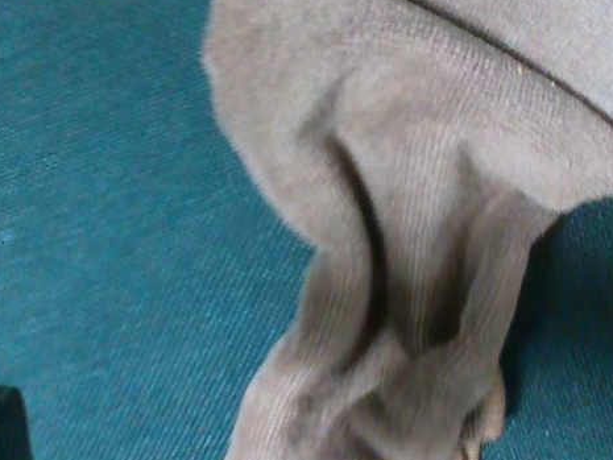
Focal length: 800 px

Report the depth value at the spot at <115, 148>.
I'd say 23.4 cm.
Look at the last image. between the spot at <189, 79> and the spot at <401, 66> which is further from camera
Farther: the spot at <189, 79>
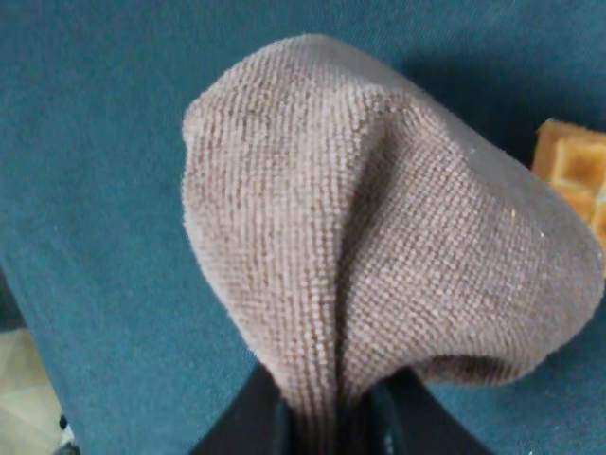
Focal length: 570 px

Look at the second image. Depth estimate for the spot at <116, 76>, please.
Around 36.7 cm.
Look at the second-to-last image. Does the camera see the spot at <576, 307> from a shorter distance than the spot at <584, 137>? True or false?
false
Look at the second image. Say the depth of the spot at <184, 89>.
It's 35.8 cm away.
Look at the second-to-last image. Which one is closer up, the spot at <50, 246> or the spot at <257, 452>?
The spot at <257, 452>, by the look of it.
